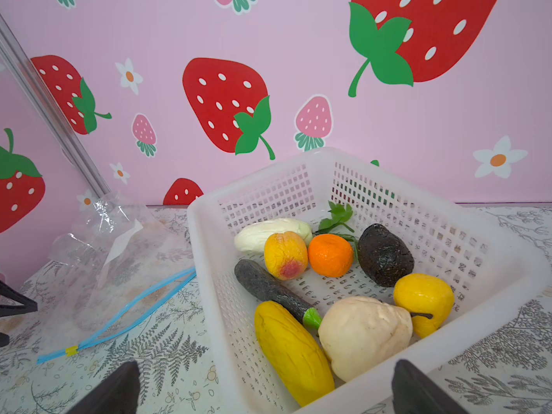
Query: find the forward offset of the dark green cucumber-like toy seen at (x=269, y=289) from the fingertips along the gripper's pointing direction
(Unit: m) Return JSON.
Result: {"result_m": 0.206}
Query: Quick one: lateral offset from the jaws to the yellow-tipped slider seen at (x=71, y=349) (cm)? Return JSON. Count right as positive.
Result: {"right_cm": -29.1}
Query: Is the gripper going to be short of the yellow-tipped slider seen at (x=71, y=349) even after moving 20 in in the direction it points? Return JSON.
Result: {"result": false}
